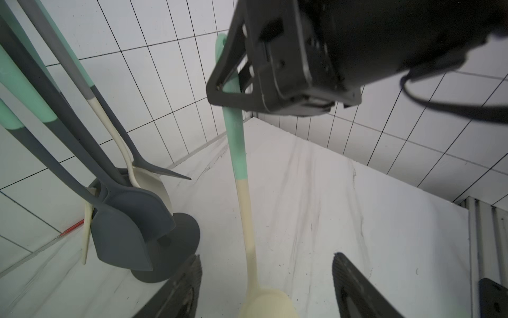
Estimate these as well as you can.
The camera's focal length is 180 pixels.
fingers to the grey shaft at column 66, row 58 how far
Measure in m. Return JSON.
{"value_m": 0.263}
